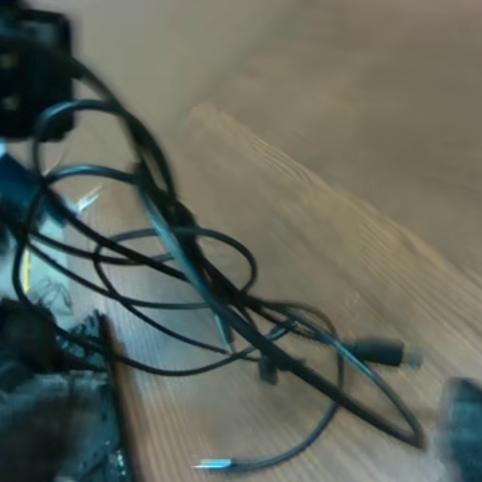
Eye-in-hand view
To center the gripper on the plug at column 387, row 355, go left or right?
right
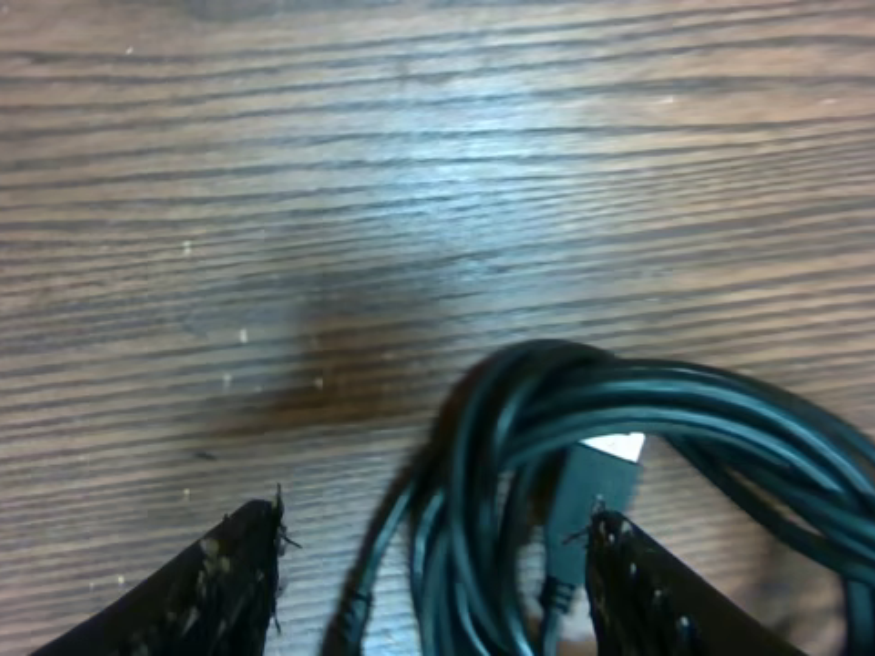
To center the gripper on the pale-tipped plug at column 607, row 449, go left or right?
right
